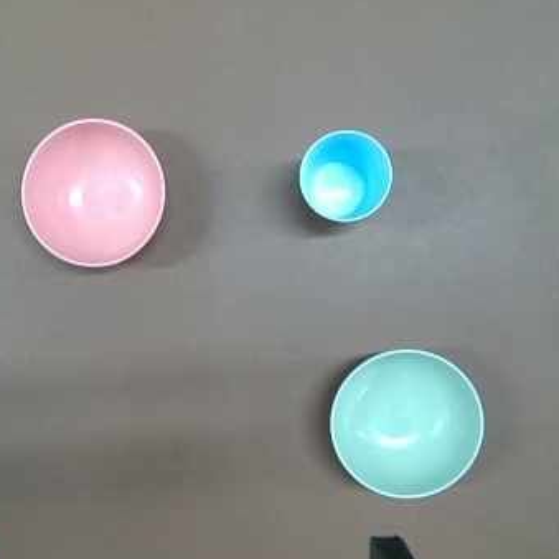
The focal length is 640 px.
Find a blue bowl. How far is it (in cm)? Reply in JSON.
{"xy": [345, 170], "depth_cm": 60.9}
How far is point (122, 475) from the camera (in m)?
0.652
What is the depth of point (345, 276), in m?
0.623
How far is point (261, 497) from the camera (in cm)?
64.0
